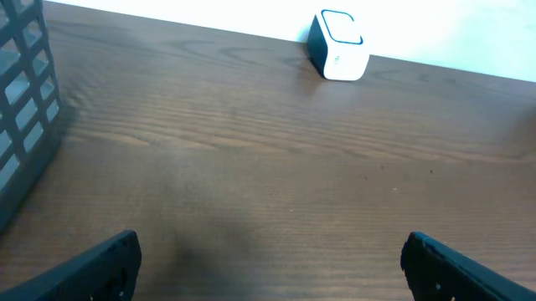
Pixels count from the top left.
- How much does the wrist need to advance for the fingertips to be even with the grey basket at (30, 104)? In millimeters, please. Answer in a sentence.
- The approach-axis offset between the TCP and the grey basket at (30, 104) is 124 millimeters.
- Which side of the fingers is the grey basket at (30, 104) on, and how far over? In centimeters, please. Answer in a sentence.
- Compared with the fingertips, the grey basket at (30, 104) sits off to the side by 17.8 centimeters left.
